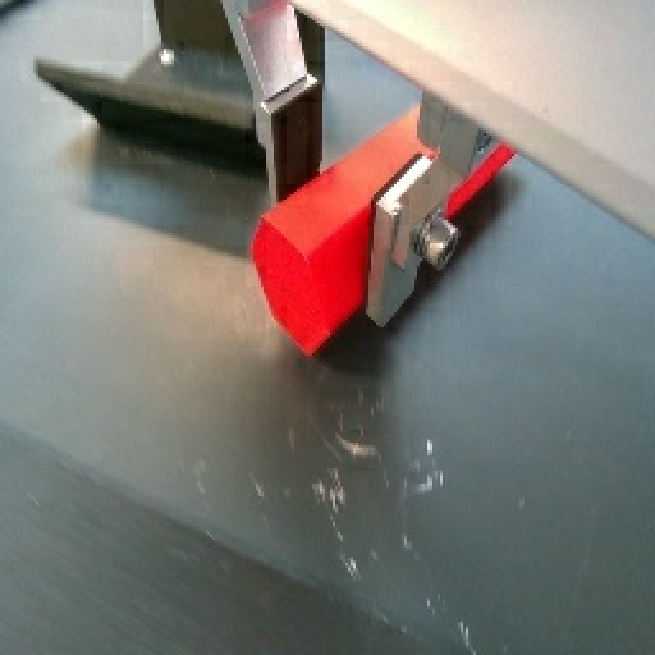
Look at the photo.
How much distance separates the camera from the surface at (x=620, y=423) in inches? Digits only. 5.6
camera to the surface at (x=259, y=374) distance pls
(in inches) Digits only. 6.1
Depth of the surface at (x=553, y=333) from the viewer in inches? Digits only. 6.4
